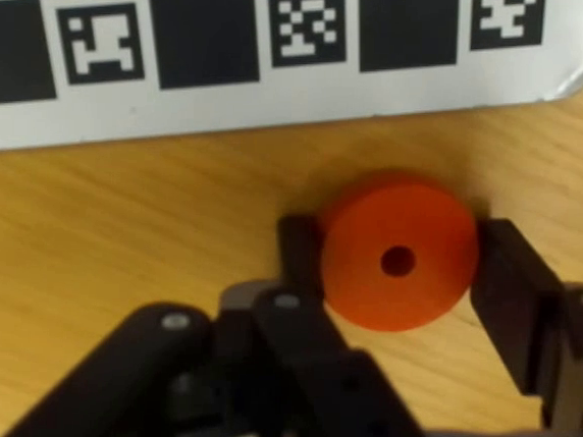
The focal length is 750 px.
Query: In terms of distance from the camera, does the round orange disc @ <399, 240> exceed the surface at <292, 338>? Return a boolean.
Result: True
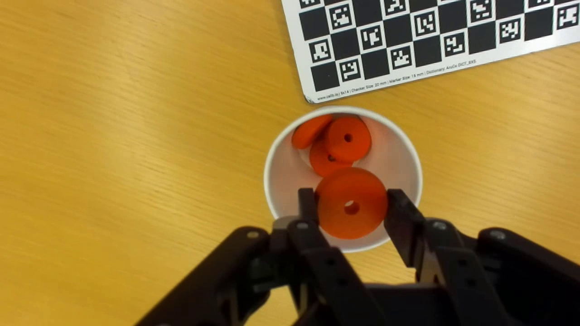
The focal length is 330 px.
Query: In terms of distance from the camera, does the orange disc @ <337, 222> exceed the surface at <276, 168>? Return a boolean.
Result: False
